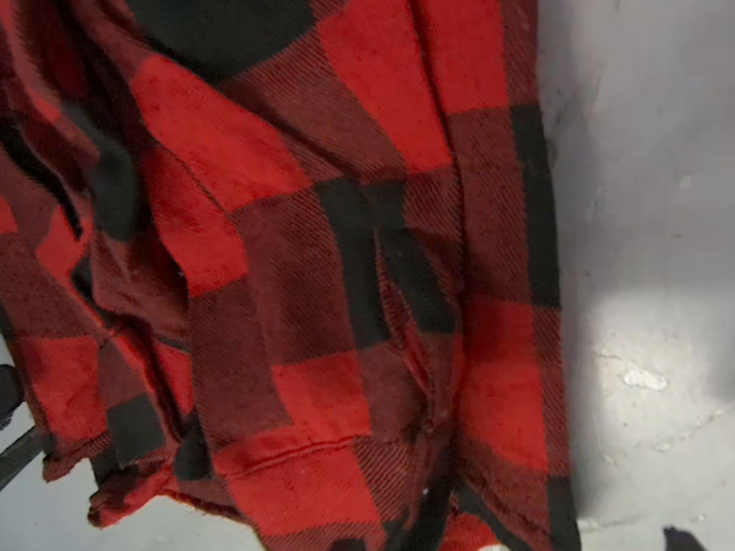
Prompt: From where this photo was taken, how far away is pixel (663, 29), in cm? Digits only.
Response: 9.0

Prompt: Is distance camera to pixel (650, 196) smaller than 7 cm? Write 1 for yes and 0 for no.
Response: 0

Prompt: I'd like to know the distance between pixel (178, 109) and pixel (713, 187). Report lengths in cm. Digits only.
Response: 12.5

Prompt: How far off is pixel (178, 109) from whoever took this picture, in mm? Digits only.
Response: 146

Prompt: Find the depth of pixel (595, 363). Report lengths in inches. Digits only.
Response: 4.8

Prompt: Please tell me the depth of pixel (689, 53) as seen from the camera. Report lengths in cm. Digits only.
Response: 8.8

